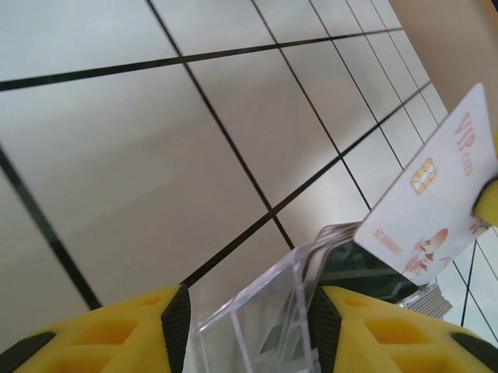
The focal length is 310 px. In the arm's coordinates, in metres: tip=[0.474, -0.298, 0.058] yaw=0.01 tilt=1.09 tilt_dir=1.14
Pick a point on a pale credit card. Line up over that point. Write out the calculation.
Pale credit card: at (422, 223)
Spot straight below the gripper: (181, 310)
Gap right in the image ≈ 0.043 m
Gap up in the image ≈ 0.024 m
Image right, in the arm's axes = (cos(yaw), sin(yaw)) = (cos(0.01), sin(0.01)) = (1.000, 0.010)
Image up, in the arm's axes = (-sin(yaw), cos(yaw)) = (-0.010, 1.000)
Move = gap right × image right + gap up × image up = 0.043 × (1.000, 0.010) + 0.024 × (-0.010, 1.000) = (0.043, 0.024) m
New position = tip + move = (0.474, -0.298) + (0.043, 0.024) = (0.517, -0.274) m
Distance to move = √(0.043² + 0.024²) = 0.049 m
Lined up before the move (within 0.02 m)? 0.049 ≥ 0.02, so no
